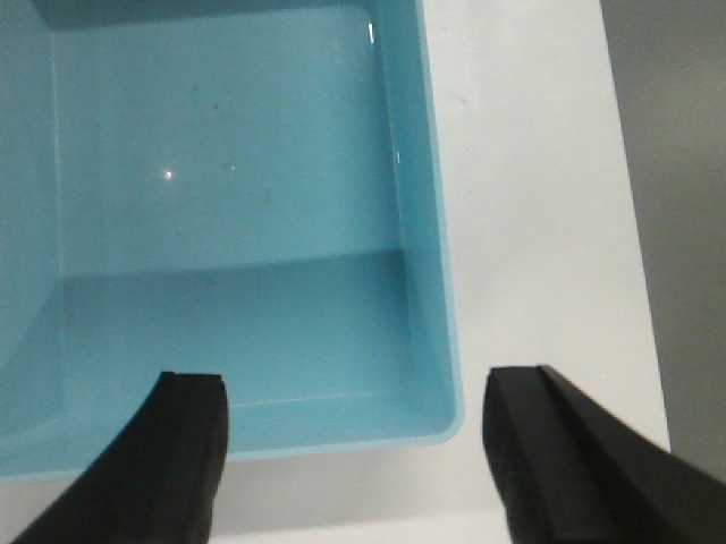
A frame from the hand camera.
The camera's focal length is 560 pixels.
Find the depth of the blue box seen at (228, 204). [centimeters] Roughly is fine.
35 cm.
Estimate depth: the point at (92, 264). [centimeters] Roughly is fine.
34 cm.
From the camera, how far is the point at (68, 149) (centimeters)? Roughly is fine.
35 cm.
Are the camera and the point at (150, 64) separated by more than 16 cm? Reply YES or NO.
YES.
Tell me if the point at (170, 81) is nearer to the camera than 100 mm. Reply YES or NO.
NO.
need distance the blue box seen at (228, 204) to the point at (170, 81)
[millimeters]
87 mm.
